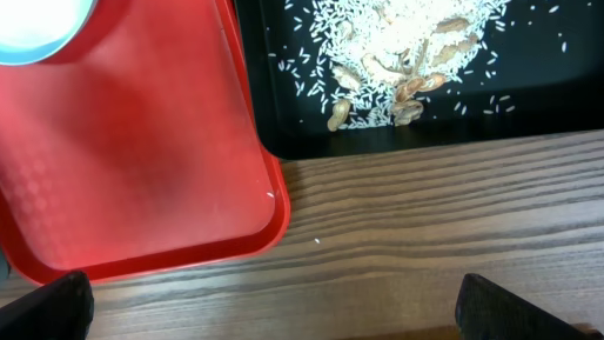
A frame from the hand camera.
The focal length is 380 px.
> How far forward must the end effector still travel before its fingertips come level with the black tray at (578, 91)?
Approximately 188mm
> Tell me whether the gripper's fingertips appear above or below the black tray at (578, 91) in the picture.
Below
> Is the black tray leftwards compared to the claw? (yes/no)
No
